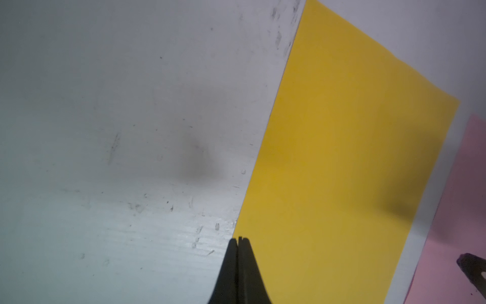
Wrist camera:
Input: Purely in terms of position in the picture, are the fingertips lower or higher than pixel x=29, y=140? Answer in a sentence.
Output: The fingertips are lower in the picture.
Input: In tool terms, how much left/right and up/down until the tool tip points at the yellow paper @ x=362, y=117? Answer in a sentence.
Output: In the plane at right angles to the fingers, the tool must move to align with the yellow paper by 11.3 centimetres to the right and 4.2 centimetres up.
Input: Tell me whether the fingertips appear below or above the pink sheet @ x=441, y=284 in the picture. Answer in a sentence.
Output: In the picture, the fingertips are above the pink sheet @ x=441, y=284.
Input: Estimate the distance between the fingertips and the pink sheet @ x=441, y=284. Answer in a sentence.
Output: The separation between the fingertips and the pink sheet measures 33.1 centimetres.
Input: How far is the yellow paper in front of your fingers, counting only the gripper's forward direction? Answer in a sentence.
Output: Measured along the approach axis, the fingertips are short of the yellow paper by 9.1 centimetres.
